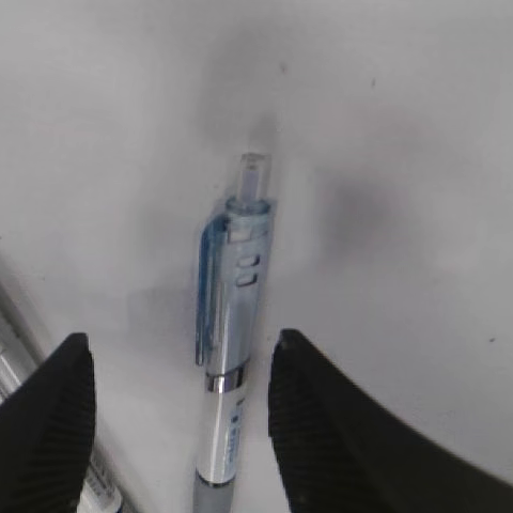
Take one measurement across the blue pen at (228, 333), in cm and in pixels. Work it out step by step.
Actual size ≈ 1.5 cm
Edge pixels: (196, 328), (254, 337)
Size in the image = √((254 − 196)² + (337 − 328)²) = 59 px
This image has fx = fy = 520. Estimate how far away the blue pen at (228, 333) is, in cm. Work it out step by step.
Distance from the camera = focal length × actual size / size in the image = 520 × 1.5 / 59 = 13.2 cm
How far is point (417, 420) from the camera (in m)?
0.15
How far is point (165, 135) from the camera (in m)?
0.12
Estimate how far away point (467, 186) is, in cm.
12.2
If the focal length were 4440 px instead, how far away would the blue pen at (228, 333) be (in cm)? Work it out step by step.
Distance from the camera = focal length × actual size / size in the image = 4440 × 1.5 / 59 = 112.9 cm
